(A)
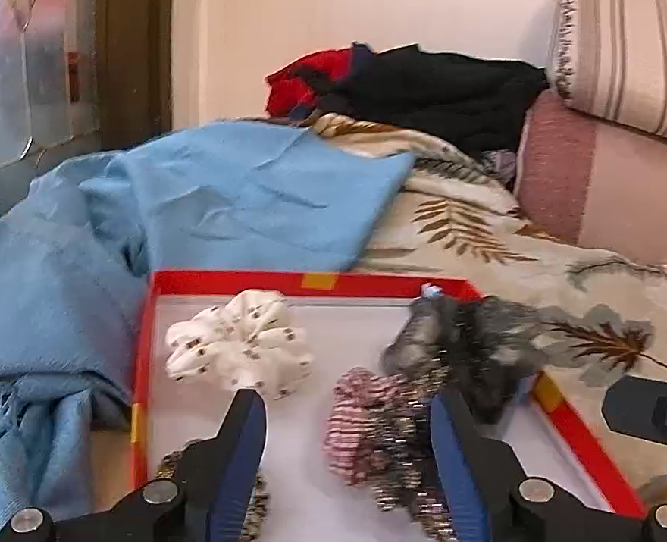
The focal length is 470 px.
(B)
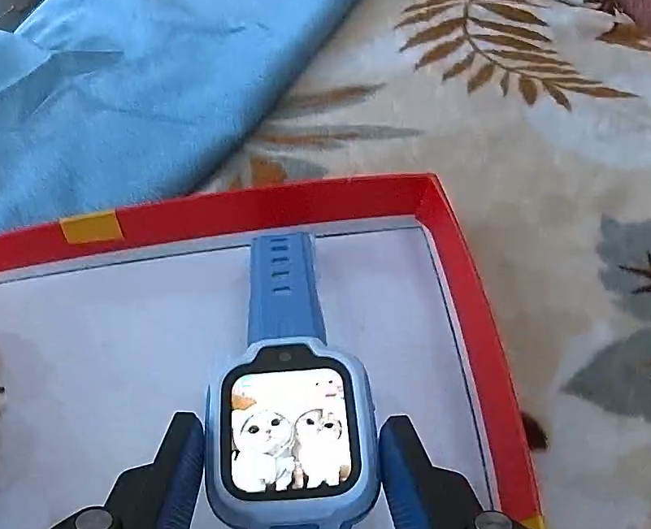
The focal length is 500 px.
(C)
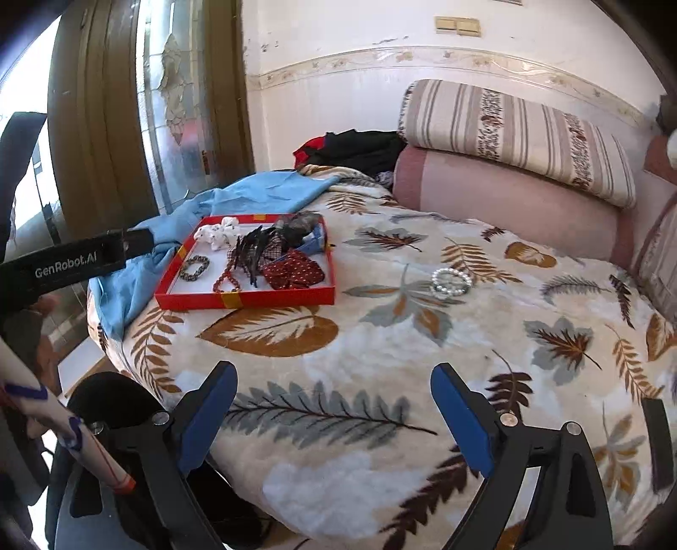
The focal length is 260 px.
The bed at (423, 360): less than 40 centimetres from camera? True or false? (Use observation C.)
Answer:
True.
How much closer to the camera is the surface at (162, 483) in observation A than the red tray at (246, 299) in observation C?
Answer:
24.7 centimetres.
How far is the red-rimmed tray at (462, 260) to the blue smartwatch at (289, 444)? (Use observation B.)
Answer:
8.7 centimetres.
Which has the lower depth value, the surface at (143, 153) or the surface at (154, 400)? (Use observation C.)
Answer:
The surface at (154, 400).
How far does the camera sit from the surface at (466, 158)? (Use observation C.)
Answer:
57.7 centimetres.
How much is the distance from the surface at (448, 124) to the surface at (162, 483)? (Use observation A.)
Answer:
72.5 centimetres.
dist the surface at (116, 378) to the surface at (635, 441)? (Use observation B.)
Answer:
18.5 centimetres.
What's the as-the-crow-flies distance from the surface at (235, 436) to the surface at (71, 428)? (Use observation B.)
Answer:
8.5 centimetres.
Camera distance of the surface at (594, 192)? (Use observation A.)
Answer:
59.1 centimetres.
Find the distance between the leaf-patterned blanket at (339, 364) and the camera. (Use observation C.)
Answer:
26.3 centimetres.
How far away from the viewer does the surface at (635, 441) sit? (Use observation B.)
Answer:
13.9 centimetres.
